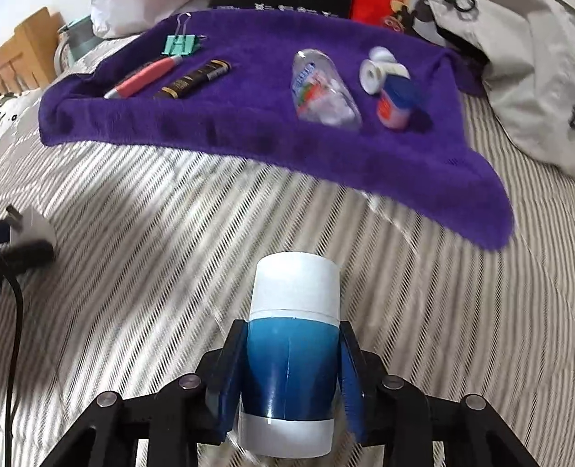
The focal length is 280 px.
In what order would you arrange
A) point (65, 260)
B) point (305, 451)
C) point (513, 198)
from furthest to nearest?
point (513, 198) > point (65, 260) > point (305, 451)

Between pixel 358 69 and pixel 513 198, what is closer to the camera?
pixel 513 198

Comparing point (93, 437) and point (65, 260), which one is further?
point (65, 260)

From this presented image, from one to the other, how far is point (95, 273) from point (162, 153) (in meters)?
0.093

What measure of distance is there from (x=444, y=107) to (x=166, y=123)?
19.5 cm

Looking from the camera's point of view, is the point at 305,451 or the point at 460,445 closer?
the point at 460,445

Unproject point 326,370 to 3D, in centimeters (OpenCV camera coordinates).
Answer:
(1.4, 4.7, 8.9)

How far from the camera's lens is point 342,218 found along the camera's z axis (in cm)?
15.3

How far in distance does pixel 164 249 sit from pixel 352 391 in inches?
4.64

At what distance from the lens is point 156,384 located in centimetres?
10.6

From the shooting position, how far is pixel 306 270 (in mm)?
104

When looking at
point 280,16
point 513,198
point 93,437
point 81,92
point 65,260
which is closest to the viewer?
point 93,437

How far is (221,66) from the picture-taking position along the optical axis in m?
0.216

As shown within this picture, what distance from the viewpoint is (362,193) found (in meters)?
0.161

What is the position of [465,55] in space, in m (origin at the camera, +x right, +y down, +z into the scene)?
(0.214, -0.223, 0.240)

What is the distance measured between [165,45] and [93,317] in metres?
0.308

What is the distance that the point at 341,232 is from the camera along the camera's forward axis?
148 mm

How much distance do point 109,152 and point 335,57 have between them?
0.225 metres

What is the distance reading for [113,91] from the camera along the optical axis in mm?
199

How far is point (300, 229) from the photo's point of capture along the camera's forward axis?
0.149 metres

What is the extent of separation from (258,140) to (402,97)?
99 millimetres

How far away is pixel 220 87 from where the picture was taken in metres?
0.211

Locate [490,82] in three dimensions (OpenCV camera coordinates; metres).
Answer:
(0.201, -0.158, 0.196)
